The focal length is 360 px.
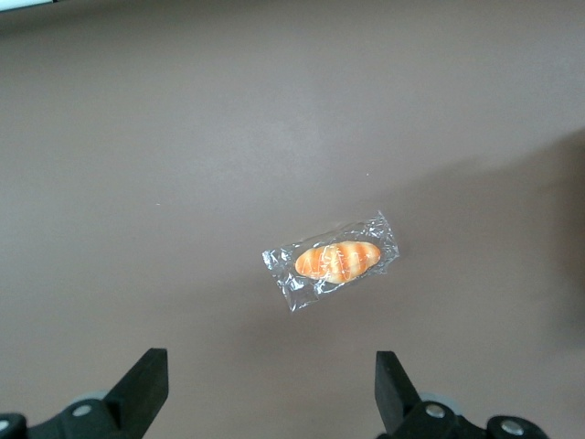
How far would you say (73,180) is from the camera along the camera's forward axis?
0.542 meters

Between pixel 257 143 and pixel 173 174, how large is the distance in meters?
0.139

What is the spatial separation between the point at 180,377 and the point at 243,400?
0.109 m

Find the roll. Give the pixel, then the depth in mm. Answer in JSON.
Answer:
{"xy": [337, 261], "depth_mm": 542}

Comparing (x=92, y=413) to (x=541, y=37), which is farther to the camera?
(x=541, y=37)

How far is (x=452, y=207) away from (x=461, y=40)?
0.257 meters

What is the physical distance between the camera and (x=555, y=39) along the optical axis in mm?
547

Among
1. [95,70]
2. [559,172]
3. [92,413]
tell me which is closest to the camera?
[92,413]

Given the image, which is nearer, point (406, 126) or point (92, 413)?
point (92, 413)

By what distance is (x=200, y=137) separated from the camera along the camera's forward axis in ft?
1.782

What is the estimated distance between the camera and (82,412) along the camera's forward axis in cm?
10.1

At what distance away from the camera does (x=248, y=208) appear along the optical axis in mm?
555

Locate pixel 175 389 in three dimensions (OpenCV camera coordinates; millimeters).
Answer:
(-196, 269, 575)

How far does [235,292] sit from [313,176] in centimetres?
22.2

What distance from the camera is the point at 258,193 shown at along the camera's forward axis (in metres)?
0.554

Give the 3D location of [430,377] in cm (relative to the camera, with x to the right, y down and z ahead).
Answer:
(22.6, 25.4, 58.6)

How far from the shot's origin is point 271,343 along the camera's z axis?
0.572 m

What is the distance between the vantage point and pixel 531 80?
1.811 ft
